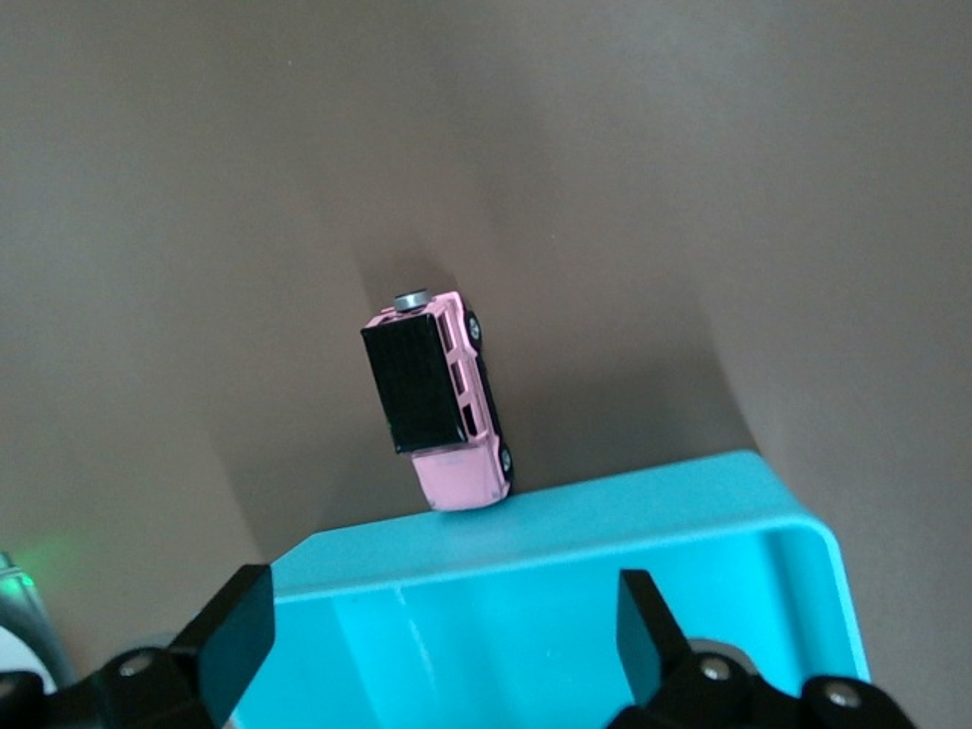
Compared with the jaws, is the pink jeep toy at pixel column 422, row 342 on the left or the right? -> left
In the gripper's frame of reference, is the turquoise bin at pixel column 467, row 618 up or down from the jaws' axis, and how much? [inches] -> down by 5in
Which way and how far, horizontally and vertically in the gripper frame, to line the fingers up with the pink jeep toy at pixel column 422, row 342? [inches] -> left by 1in and up by 2in
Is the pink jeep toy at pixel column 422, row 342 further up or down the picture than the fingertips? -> up
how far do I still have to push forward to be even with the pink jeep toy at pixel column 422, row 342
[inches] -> 6in
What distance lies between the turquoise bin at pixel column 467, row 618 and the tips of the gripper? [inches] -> 10in
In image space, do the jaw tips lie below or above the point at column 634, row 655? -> above
